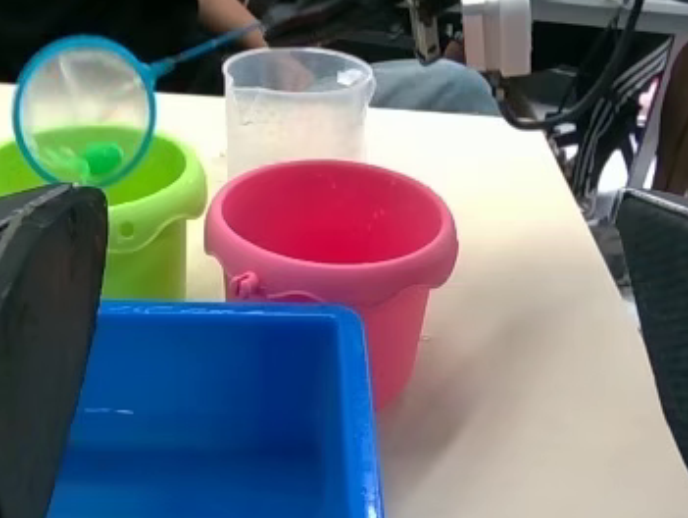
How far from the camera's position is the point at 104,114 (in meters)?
0.33

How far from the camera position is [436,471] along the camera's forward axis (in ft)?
1.04

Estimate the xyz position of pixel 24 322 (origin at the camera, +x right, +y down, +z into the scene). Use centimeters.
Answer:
(-2.9, 0.6, 6.7)

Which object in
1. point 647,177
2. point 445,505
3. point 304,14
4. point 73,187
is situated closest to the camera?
point 73,187

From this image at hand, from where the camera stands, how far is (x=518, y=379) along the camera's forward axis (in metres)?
0.37

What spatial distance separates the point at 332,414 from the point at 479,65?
6.79 inches

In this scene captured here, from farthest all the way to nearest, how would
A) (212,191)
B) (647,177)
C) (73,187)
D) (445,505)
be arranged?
(647,177)
(212,191)
(445,505)
(73,187)

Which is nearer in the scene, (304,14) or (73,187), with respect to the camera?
(73,187)

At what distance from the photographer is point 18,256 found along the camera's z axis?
0.221 feet

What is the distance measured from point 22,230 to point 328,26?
1.089ft

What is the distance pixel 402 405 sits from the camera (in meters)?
0.35

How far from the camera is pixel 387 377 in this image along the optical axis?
334 millimetres

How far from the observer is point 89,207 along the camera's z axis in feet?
0.29

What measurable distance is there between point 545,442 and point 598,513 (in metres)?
0.04

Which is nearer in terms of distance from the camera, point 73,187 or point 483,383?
point 73,187

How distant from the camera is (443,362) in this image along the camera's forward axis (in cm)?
38.0

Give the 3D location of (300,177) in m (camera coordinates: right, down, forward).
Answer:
(-0.021, -0.038, 0.359)

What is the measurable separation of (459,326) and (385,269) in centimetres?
12.1

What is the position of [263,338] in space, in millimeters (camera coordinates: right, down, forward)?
(-30, 29, 283)

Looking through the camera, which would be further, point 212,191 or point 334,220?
point 212,191

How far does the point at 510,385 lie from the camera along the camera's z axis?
0.37 m

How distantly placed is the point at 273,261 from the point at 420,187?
0.08 m

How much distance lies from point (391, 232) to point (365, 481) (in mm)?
164
